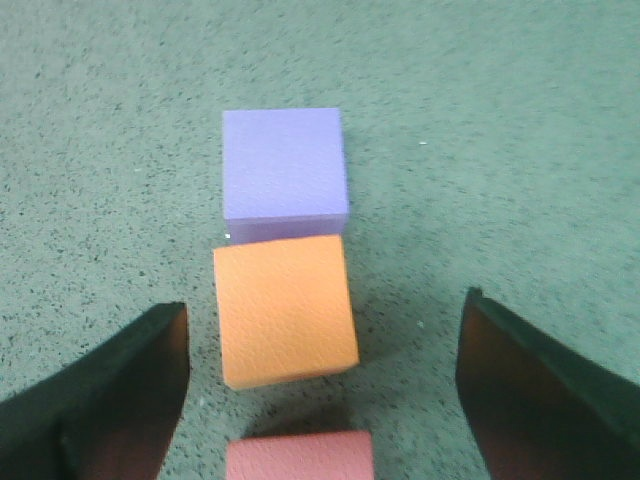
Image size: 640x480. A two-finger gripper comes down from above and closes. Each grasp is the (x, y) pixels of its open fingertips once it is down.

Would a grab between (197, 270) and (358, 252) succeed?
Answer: Yes

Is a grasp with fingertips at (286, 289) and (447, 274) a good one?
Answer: No

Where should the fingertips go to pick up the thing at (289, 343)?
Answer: [[203, 330], [364, 305]]

